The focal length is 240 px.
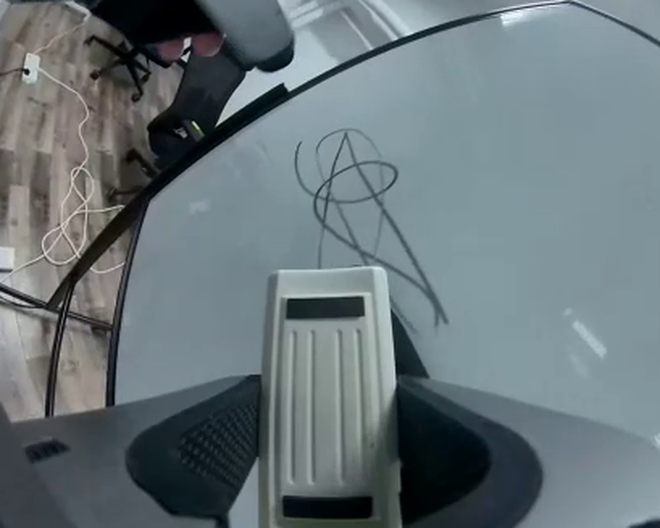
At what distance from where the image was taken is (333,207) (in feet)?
0.626

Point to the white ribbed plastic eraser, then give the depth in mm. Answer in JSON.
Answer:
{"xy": [326, 401], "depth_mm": 83}

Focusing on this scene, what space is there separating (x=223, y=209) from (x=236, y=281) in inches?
4.02

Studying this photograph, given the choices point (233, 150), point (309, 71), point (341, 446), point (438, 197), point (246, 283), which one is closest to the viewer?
point (341, 446)

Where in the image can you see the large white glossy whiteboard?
(581, 222)

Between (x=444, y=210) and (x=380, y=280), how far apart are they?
8.6 centimetres

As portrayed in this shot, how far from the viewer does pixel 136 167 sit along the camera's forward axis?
1.285m

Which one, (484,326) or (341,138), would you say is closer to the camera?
(484,326)

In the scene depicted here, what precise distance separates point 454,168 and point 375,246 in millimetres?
84

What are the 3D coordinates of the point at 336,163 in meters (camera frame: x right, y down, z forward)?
(0.006, -0.090, 0.212)

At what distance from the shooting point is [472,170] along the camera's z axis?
155 mm

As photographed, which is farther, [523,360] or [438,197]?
[438,197]

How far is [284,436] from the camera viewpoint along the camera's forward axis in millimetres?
77

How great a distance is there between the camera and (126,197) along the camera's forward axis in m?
1.159

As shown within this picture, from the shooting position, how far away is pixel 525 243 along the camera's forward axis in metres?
0.122

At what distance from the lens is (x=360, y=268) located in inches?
4.04

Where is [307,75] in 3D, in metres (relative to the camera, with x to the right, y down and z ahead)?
(-0.227, -1.909, 2.112)

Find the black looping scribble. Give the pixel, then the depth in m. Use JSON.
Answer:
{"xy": [355, 197], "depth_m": 0.186}

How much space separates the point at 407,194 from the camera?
0.169 meters

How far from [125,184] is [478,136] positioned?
1.714m
